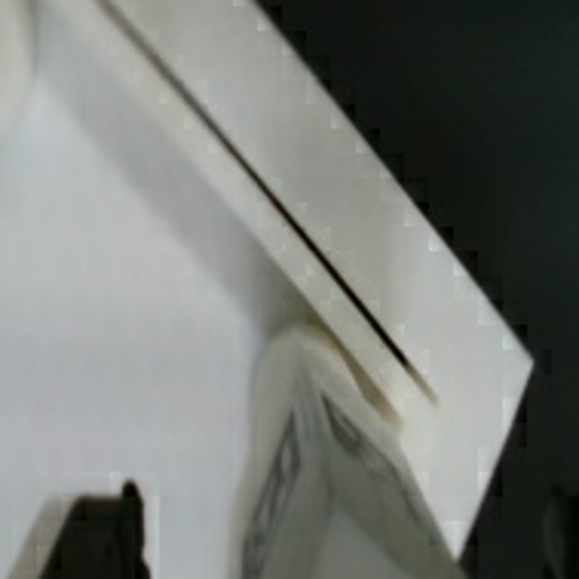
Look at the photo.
Looking through the camera, pixel column 10, row 289 is about 14.8 cm away.
The distance from the camera to pixel column 577, row 396 is 16.6 cm.
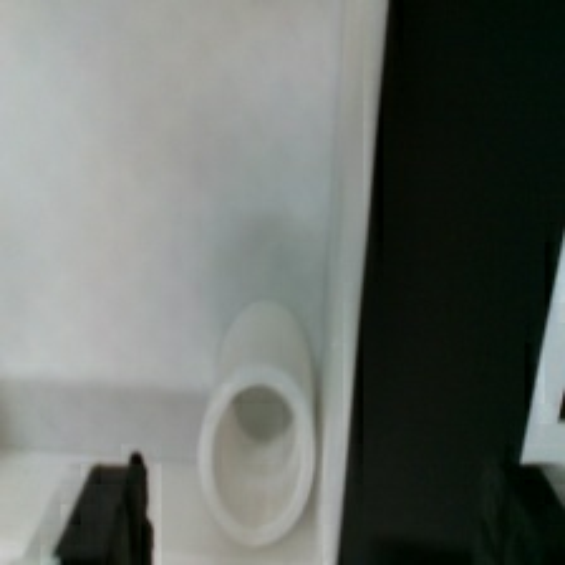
Looking through the camera, pixel column 16, row 425 is about 14.3 cm away.
The distance from the camera to pixel column 8, row 432 is 14.3 cm.
